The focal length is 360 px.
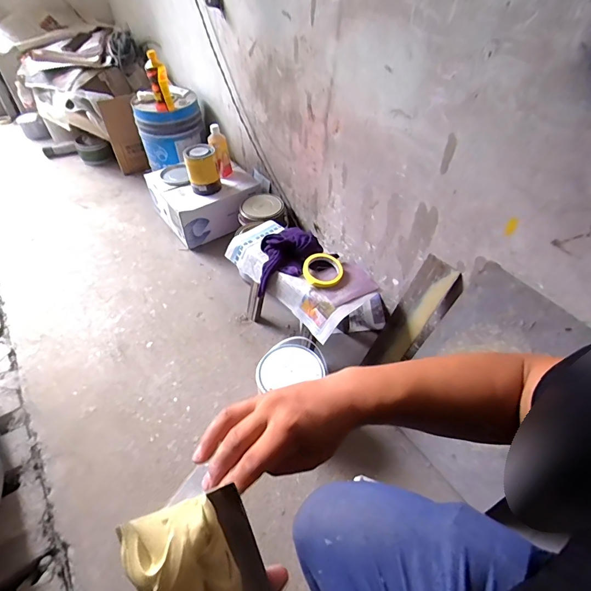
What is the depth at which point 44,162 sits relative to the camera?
1840mm

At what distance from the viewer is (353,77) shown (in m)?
0.813

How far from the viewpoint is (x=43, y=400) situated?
3.035ft

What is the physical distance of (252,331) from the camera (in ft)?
3.615

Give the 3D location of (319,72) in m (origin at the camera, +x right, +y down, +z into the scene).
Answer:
(0.059, -0.554, 0.901)

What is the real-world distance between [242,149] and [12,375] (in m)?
1.080

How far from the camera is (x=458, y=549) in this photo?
1.466 ft

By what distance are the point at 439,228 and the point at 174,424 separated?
0.789 meters

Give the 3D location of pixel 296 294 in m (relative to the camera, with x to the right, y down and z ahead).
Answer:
(0.002, -0.002, 0.889)

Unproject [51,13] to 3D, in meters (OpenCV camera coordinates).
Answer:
(-1.315, -1.519, 1.955)

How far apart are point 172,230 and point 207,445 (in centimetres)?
121.5

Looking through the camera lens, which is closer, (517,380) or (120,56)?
(517,380)

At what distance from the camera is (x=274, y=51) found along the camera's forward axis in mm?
1023

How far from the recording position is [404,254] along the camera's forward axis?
3.062 feet

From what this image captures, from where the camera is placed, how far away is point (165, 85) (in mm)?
1385

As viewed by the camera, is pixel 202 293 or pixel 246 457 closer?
pixel 246 457

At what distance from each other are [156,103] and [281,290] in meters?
0.990

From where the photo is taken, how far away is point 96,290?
1.202 meters

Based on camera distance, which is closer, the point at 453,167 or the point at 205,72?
the point at 453,167

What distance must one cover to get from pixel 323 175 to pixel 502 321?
632 millimetres

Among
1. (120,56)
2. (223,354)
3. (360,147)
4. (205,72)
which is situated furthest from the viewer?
(120,56)

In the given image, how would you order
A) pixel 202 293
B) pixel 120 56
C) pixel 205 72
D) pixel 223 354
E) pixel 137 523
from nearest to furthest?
pixel 137 523 → pixel 223 354 → pixel 202 293 → pixel 205 72 → pixel 120 56

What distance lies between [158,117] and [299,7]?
2.585ft
